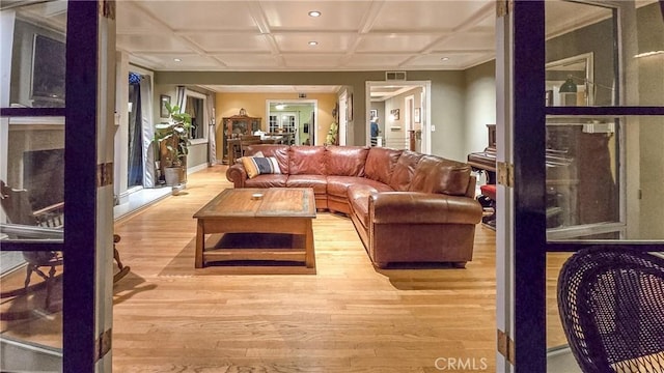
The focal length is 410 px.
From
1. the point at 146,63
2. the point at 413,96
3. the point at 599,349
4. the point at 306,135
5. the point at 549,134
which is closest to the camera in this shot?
the point at 599,349

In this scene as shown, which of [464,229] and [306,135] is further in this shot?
[306,135]

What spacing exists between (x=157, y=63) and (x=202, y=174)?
3.62 metres

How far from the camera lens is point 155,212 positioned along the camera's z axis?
227 inches

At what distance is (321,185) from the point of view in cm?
573

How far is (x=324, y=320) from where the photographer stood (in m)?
2.46

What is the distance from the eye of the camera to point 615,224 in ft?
5.14

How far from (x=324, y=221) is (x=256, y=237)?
1.35 metres

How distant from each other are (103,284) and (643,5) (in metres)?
2.35

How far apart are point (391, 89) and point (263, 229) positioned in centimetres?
847

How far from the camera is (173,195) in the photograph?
24.0 ft

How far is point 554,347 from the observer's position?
1510 mm

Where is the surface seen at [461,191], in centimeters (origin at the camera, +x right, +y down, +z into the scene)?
(109, 4, 349)

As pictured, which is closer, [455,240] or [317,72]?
[455,240]

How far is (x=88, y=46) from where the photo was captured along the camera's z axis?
4.68 ft

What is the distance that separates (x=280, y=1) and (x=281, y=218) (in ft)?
6.69

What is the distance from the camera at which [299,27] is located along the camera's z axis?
4.75 metres

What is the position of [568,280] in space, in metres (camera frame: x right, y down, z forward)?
(0.71, 0.28, 1.23)

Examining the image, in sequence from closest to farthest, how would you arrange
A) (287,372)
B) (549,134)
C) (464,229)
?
1. (549,134)
2. (287,372)
3. (464,229)

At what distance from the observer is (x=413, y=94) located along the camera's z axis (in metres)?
10.3

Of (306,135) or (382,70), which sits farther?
(306,135)

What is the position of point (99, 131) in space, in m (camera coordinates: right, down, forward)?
(-0.83, -0.20, 1.46)

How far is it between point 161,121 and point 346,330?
7.12 meters
